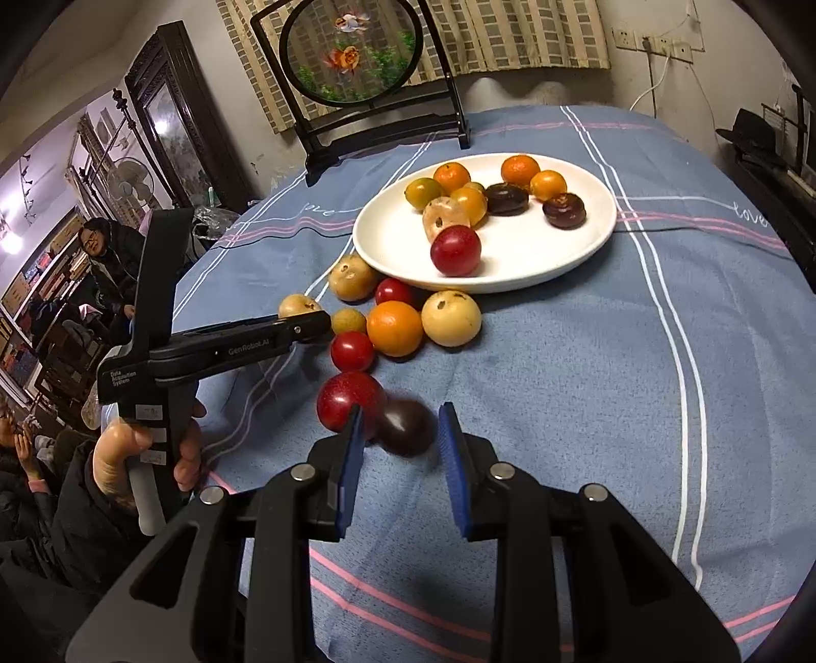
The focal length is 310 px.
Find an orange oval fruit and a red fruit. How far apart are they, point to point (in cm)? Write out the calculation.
Orange oval fruit: at (395, 323), depth: about 20.3 cm
Red fruit: at (457, 247), depth: about 22.0 cm
Difference across the image: about 7.1 cm
Depth difference = 22.0 - 20.3 = 1.7 cm
Total distance = sqrt(difference across the image^2 + depth difference^2) = sqrt(7.1^2 + 1.7^2) = 7.3 cm
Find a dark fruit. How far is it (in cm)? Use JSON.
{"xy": [565, 210], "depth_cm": 23.6}
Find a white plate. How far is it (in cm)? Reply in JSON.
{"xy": [525, 252], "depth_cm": 24.4}
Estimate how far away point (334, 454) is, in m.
0.085
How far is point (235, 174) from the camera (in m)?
1.408
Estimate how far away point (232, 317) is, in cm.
33.5
